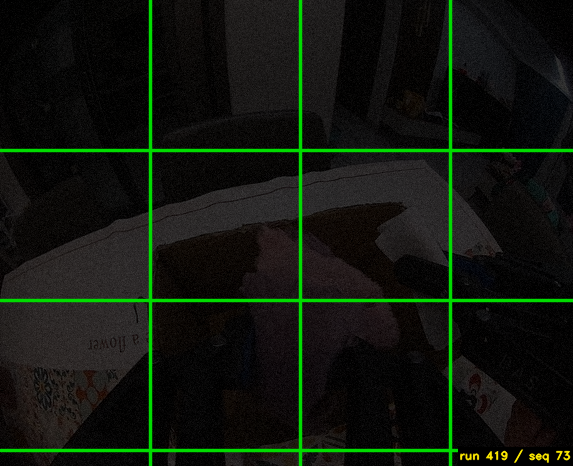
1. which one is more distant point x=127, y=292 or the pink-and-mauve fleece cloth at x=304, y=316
point x=127, y=292
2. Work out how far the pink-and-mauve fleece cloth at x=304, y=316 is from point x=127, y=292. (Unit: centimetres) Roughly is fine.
around 33 cm
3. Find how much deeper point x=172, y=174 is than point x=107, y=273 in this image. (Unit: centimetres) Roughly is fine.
around 10 cm
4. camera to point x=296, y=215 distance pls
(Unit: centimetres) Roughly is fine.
around 38 cm
